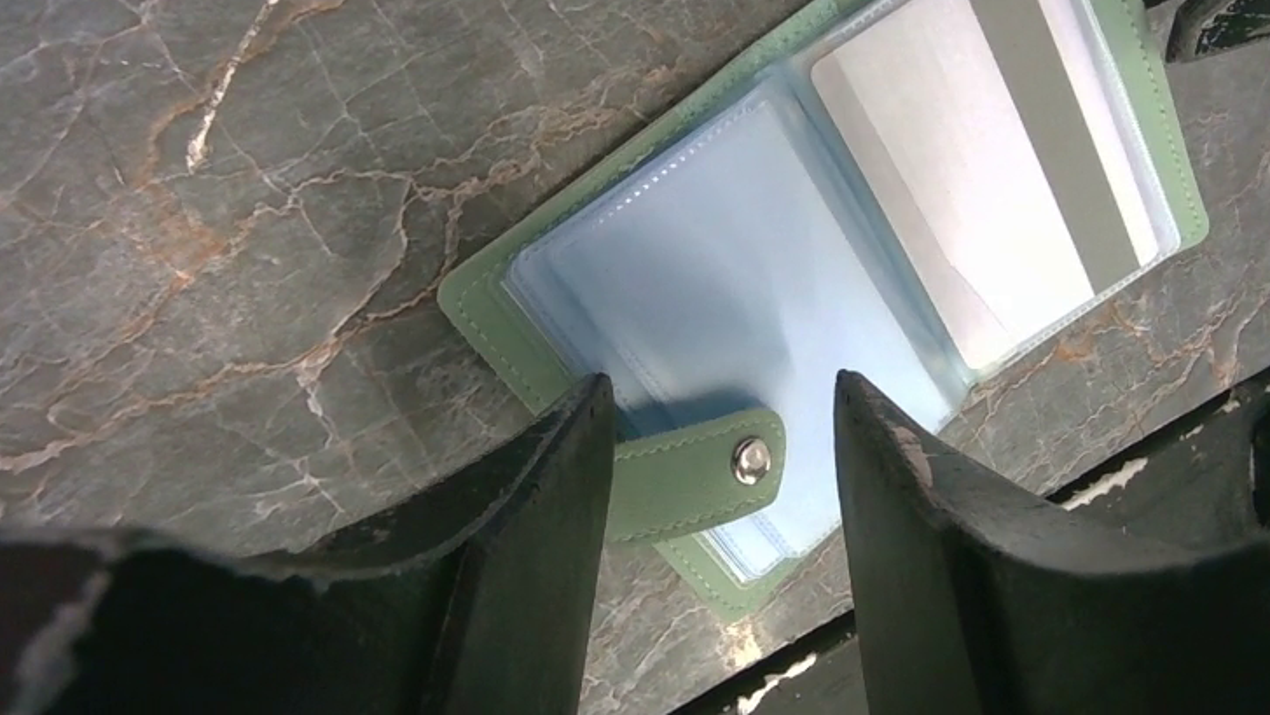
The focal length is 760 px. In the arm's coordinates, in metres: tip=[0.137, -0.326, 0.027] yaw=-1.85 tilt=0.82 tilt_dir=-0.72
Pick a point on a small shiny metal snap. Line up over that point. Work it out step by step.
Small shiny metal snap: pixel (753, 453)
Spot straight below the gripper: (701, 380)
Error right in the image ≈ 0.009 m
Error up in the image ≈ -0.015 m
Image right, in the arm's axes = (cos(yaw), sin(yaw)) = (cos(-1.85), sin(-1.85)) = (-0.276, -0.961)
Image up, in the arm's axes = (-sin(yaw), cos(yaw)) = (0.961, -0.276)
Move = error right · image right + error up · image up = 0.009 · (-0.276, -0.961) + (-0.015) · (0.961, -0.276) = (-0.017, -0.005) m
Goal = tip + move = (0.137, -0.326) + (-0.017, -0.005) = (0.120, -0.331) m
Length of the move = √((-0.017)² + (-0.005)²) = 0.018 m
Lined up already (within 0.02 m)? 0.018 < 0.02, so yes
